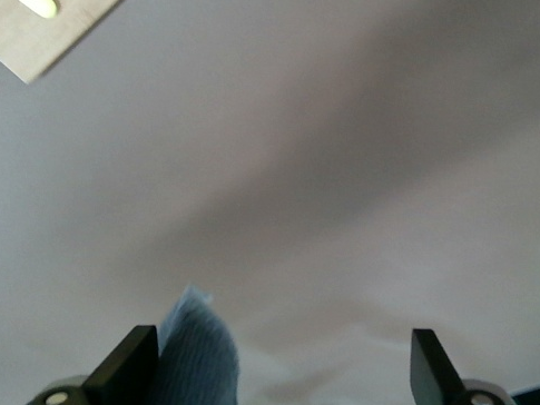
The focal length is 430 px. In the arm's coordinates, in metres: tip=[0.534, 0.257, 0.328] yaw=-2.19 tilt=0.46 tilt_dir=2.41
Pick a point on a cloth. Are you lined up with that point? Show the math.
Cloth: at (198, 384)
Where the gripper would land: (318, 62)
Error right in the picture ≈ -0.028 m
Error up in the picture ≈ 0.005 m, after correcting for the viewing angle (in raw pixels, the point is below the landing spot)
Picture right, in the arm's axes = (cos(yaw), sin(yaw)) = (cos(-2.19), sin(-2.19)) = (-0.580, -0.814)
Picture up, in the arm's axes = (-sin(yaw), cos(yaw)) = (0.814, -0.580)
Move = error right × picture right + error up × picture up = -0.028 × (-0.580, -0.814) + 0.005 × (0.814, -0.580) = (0.020, 0.020) m
Goal = tip + move = (0.534, 0.257) + (0.020, 0.020) = (0.554, 0.277) m
Length of the move = √(0.020² + 0.020²) = 0.028 m
Lined up (within 0.02 m)? 0.028 ≥ 0.02, so no
